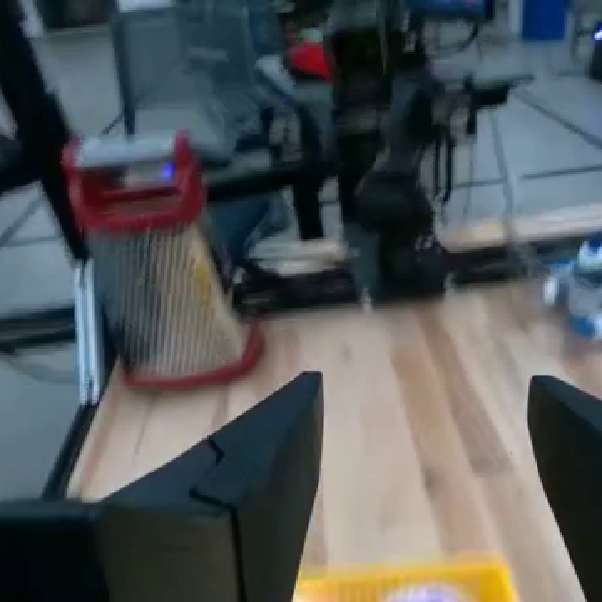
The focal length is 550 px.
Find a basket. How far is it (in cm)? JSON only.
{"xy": [188, 345], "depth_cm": 57.8}
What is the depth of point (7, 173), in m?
0.68
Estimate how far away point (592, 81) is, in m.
5.09
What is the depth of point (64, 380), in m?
0.65
